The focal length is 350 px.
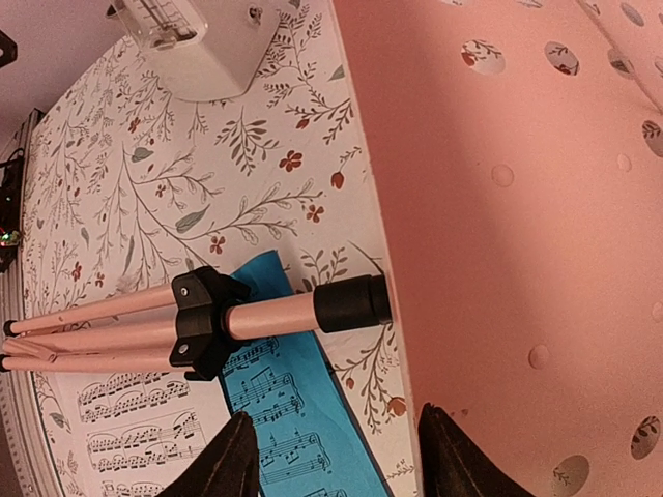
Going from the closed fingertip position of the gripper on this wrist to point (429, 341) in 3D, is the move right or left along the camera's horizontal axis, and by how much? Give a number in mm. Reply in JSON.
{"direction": "right", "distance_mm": 29}

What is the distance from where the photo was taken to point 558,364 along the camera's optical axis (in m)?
0.10

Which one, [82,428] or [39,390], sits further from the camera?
[39,390]

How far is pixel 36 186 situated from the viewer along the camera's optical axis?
371 millimetres

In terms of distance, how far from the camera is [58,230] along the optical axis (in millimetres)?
322

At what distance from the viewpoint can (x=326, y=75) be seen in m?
0.26

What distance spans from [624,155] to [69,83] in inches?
29.40

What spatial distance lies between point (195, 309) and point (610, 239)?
0.20 metres

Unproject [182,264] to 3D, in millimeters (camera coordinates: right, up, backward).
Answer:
(-113, -14, -249)

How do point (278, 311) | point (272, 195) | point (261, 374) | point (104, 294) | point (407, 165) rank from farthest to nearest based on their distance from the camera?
point (104, 294), point (272, 195), point (261, 374), point (278, 311), point (407, 165)

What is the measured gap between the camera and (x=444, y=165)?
11.7 centimetres

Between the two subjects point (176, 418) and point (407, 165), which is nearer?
point (407, 165)

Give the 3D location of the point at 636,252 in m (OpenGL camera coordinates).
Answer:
(0.119, -0.002, -0.102)

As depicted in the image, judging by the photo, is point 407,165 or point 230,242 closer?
point 407,165

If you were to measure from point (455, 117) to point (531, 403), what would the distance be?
10.7 cm

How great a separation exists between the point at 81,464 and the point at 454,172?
1.283ft

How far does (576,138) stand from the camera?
11.7cm

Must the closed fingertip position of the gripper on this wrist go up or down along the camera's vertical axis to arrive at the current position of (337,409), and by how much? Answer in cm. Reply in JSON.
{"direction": "down", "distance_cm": 4.2}

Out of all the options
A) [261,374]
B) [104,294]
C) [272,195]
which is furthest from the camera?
[104,294]

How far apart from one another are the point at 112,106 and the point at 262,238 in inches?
11.77

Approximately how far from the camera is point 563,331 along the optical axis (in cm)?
10.3

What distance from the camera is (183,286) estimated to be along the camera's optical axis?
180 millimetres

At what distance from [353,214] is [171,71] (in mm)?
207

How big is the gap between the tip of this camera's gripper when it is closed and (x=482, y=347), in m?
0.05

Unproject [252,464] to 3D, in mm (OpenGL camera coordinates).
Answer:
(-23, -63, -87)

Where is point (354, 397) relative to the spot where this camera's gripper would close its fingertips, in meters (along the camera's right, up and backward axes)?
(0.011, -0.034, -0.097)

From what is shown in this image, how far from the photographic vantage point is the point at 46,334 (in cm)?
24.2
